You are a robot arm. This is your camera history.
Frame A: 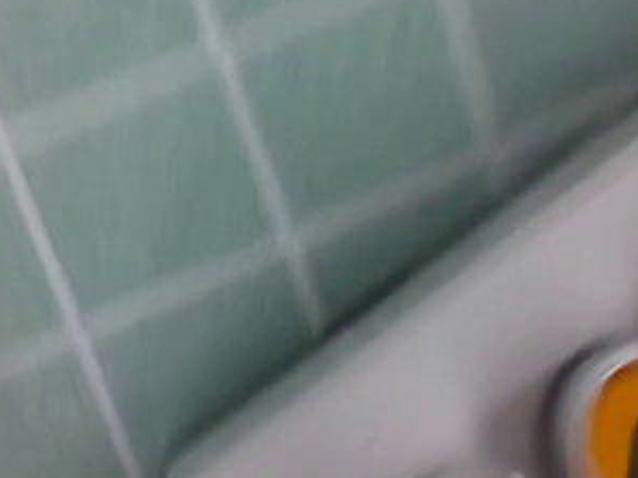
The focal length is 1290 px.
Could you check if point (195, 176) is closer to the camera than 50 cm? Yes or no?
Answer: yes
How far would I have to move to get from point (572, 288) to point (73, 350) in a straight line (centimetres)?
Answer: 10.7 cm
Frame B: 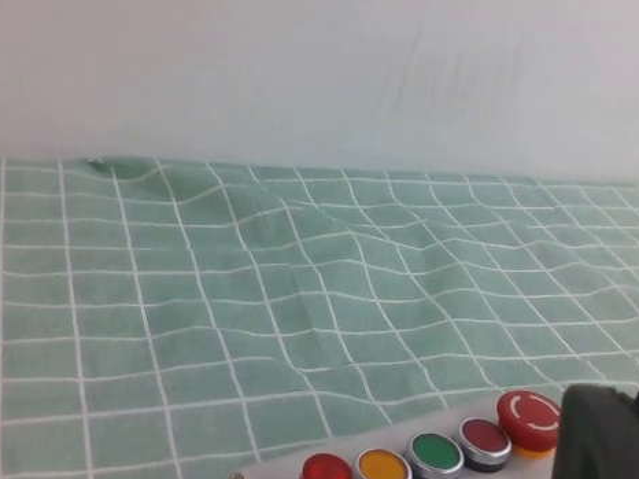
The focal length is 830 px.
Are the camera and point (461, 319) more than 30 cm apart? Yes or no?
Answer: yes
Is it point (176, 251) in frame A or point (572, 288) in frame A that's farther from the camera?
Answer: point (176, 251) in frame A
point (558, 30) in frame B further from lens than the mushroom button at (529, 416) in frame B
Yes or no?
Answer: yes
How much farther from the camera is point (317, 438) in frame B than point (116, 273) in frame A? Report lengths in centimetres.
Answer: 24.1 cm
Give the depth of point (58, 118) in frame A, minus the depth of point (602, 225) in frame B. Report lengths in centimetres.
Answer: -58.6 cm
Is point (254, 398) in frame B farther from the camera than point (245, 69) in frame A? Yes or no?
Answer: yes
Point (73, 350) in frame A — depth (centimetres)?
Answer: 26.6 cm
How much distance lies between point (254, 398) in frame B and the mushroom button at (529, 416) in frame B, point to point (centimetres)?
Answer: 17.9 cm
